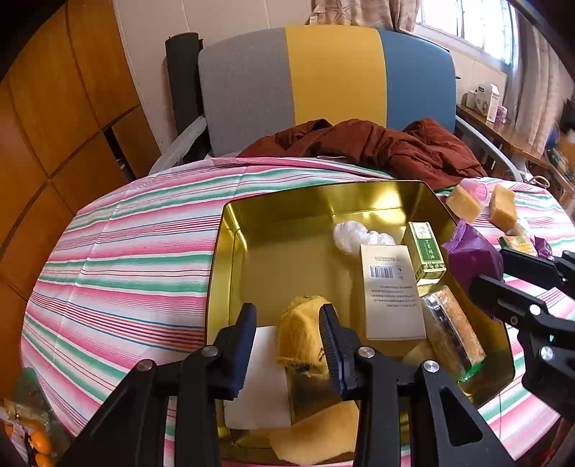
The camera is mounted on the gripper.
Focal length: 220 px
**Depth reading at the tin at x=229, y=230?
A: 0.130 metres B: 0.187 metres C: 0.270 metres**
C

**Which of the point at x=183, y=122 and the point at x=100, y=282 is at the greater distance from the camera?
A: the point at x=100, y=282 B: the point at x=183, y=122**
B

**depth from camera for the point at x=427, y=162
A: 0.322 metres B: 0.542 metres C: 0.192 metres**
A

